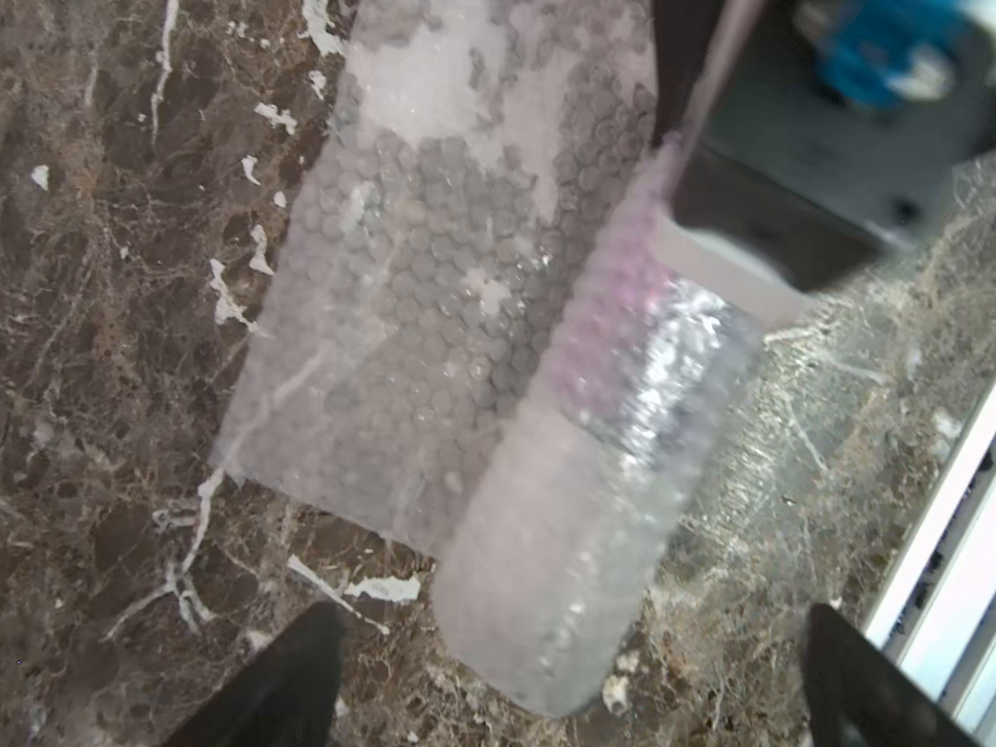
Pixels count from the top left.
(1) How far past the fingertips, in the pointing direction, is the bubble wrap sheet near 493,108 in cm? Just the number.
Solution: 18.1
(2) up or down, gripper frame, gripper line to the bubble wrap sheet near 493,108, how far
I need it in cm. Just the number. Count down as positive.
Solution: -6.5
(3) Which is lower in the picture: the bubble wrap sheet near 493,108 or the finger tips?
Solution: the finger tips
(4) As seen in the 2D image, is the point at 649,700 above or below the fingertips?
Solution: below
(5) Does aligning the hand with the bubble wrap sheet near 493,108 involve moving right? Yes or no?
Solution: no
